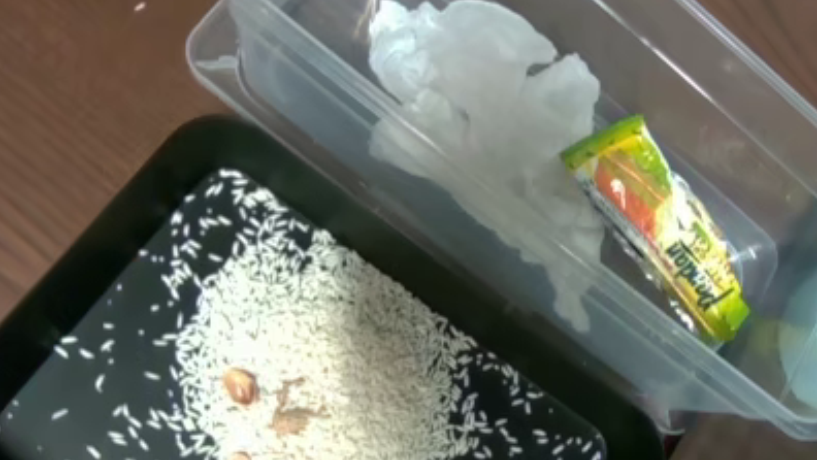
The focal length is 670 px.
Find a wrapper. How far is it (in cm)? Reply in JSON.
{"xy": [673, 232], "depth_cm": 36.5}
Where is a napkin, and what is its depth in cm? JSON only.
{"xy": [477, 75], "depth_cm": 33.6}
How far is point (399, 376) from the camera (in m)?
0.33
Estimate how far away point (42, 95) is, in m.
0.30
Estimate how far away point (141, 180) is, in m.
0.28
